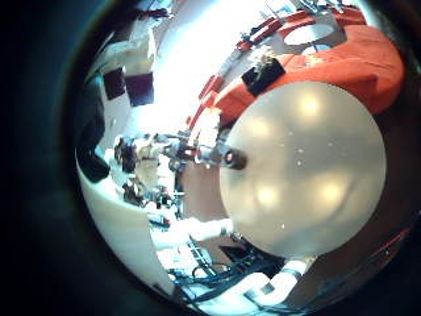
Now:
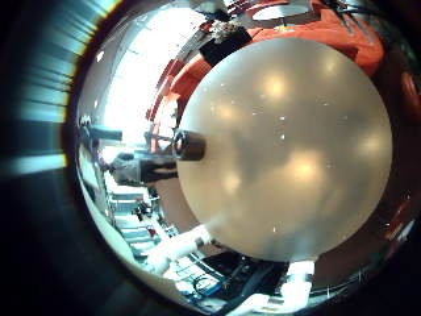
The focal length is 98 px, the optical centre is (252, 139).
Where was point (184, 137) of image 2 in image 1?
[235, 153]
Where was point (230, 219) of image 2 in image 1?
[254, 215]
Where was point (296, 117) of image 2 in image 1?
[309, 152]
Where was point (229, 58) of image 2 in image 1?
[268, 96]
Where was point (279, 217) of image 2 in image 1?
[288, 218]
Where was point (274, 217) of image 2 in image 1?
[284, 217]
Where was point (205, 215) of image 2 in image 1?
[234, 211]
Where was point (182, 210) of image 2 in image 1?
[202, 209]
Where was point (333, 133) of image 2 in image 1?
[332, 166]
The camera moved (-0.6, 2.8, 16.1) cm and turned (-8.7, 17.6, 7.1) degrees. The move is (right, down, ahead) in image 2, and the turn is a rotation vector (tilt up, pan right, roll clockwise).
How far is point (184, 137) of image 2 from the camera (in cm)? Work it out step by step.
Same point in image 1: (235, 153)
Lens distortion: too large to triangulate
Depth ≈ 29.4 cm
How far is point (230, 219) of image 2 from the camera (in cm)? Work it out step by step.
Same point in image 1: (254, 215)
Lens distortion: too large to triangulate
Depth ≈ 27.9 cm
